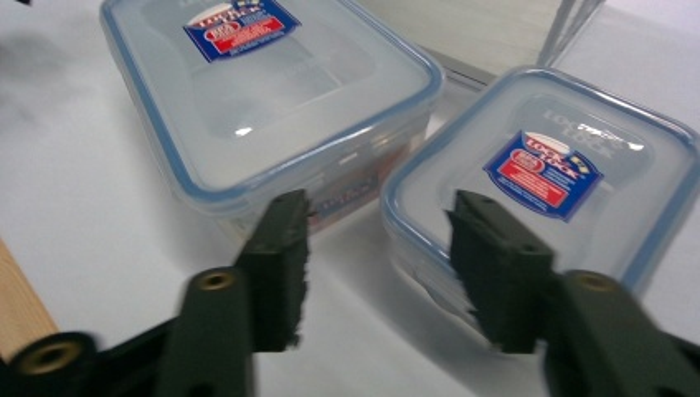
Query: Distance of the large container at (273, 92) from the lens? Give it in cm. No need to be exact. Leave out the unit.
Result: 17
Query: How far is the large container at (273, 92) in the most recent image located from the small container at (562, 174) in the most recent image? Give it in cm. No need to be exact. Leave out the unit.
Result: 13
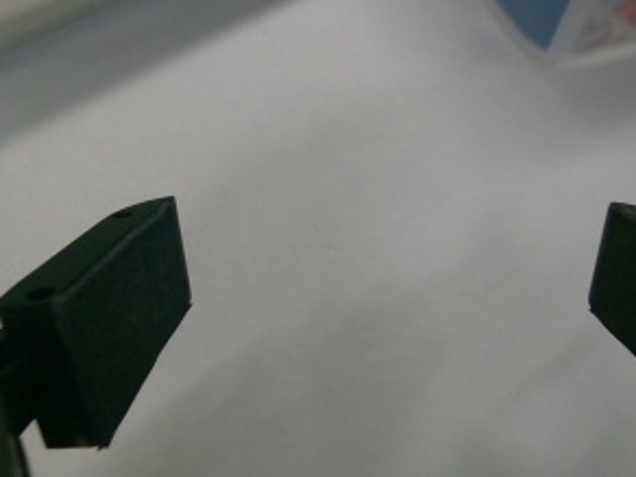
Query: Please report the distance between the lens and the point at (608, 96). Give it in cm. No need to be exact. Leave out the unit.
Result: 17
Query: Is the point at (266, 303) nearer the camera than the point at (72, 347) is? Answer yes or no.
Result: no
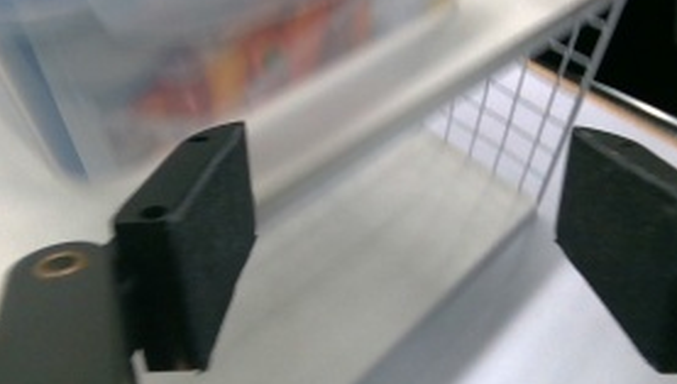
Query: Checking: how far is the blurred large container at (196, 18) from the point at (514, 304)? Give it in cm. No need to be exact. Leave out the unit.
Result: 30
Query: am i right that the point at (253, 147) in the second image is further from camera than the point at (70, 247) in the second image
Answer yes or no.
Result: yes
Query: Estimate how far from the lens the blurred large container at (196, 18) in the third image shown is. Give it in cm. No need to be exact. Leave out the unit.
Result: 14
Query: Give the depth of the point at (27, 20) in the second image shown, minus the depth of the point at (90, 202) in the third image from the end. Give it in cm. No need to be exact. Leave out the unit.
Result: -3
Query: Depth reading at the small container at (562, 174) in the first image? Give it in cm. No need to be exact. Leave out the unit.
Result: 14
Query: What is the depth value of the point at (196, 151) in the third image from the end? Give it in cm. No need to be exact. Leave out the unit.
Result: 15
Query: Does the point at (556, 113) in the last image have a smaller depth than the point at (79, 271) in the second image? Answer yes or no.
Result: no
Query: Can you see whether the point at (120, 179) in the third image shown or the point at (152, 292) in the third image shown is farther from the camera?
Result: point at (120, 179) in the third image shown
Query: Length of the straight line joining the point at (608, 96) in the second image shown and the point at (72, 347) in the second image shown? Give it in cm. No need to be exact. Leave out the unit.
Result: 18
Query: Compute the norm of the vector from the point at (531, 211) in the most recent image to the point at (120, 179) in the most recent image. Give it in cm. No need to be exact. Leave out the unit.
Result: 32
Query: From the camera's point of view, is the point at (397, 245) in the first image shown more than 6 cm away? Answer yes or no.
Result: yes
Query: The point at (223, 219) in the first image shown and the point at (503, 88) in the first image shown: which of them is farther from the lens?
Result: point at (503, 88) in the first image shown
